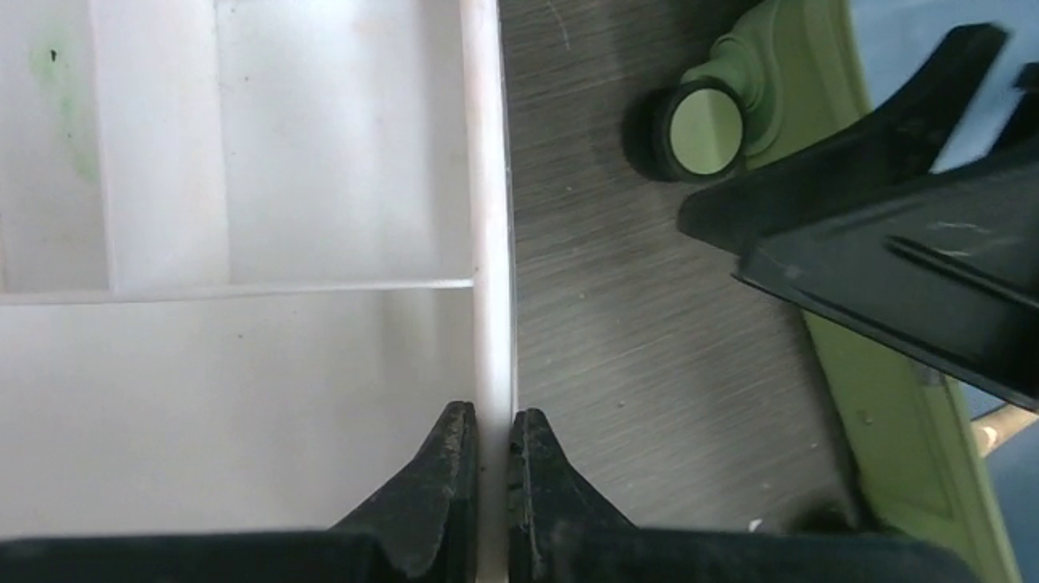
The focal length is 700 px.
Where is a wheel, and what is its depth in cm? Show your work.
Pixel: (701, 128)
Endpoints: (627, 130), (743, 130)
Size in the image = 743 - 627 = 116 px
Real size ~ 6.8 cm
Distance = focal length * real size / size in the image = 700 * 6.8 / 116 = 41.0 cm
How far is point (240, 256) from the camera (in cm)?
22.1
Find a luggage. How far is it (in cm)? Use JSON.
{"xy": [894, 425], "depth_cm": 39.8}
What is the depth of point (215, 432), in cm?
18.5
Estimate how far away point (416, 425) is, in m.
0.18
